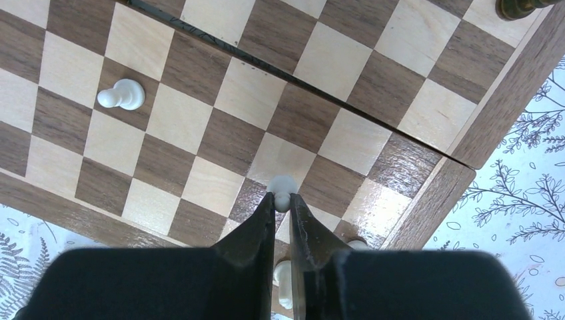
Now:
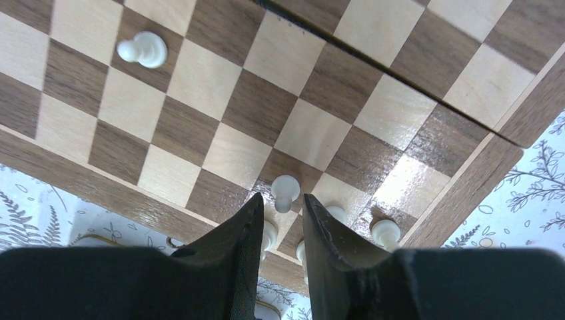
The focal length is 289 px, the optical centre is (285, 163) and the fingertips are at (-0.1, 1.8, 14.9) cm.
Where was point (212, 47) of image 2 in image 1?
[185, 89]
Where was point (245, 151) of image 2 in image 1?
[220, 181]
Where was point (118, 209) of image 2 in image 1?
[105, 238]
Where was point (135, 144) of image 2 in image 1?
[118, 178]
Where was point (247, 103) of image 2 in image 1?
[219, 138]
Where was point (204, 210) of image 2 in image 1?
[186, 237]
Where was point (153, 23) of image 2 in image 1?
[131, 70]
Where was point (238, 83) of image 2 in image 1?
[210, 120]
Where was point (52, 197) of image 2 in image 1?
[42, 229]
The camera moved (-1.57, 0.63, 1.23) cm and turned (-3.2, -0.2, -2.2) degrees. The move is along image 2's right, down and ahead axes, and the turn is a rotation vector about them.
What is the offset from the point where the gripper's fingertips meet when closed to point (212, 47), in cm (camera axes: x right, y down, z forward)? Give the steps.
Match in image 1: (185, 89)
Lens distortion: small
Corrected for the turn = (185, 89) rotated by (3.2, 0.2, 2.2) degrees = (188, 68)
Shift in x = 188 - 212 = -24 px
Pixels from centre = 188 - 285 = -97 px
Depth = (focal length * move right - pixels from centre * move ahead) / shift = (289 * (-1.57) - (-97) * 1.23) / (-24) = (-453.73 - (-119.31)) / (-24) = -334.42 / (-24) = 13.9 cm
Right of the camera = (x - centre x) * depth / focal length = (212 - 285) * 13.9 / 289 = -3.5 cm
Down from the camera = (y - centre y) * depth / focal length = (47 - 163) * 13.9 / 289 = -5.6 cm
From the fingertips = (right, down, depth) - fingertips = (-3.5, -5.6, 13.9) - (-0.1, 1.8, 14.9) = (-3.4, -7.4, -1.0) cm
Between the fingers? no
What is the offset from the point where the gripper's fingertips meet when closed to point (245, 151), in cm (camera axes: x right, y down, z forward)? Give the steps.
Match in image 1: (220, 181)
Lens distortion: small
Corrected for the turn = (220, 181) rotated by (3.2, 0.2, 2.2) degrees = (221, 162)
Shift in x = 221 - 245 = -24 px
Pixels from centre = 221 - 285 = -64 px
Depth = (focal length * move right - pixels from centre * move ahead) / shift = (289 * (-1.57) - (-64) * 1.23) / (-24) = (-453.73 - (-78.72)) / (-24) = -375.01 / (-24) = 15.6 cm
Right of the camera = (x - centre x) * depth / focal length = (245 - 285) * 15.6 / 289 = -2.2 cm
Down from the camera = (y - centre y) * depth / focal length = (151 - 163) * 15.6 / 289 = -0.6 cm
From the fingertips = (right, down, depth) - fingertips = (-2.2, -0.6, 15.6) - (-0.1, 1.8, 14.9) = (-2.1, -2.4, 0.7) cm
Between the fingers? no
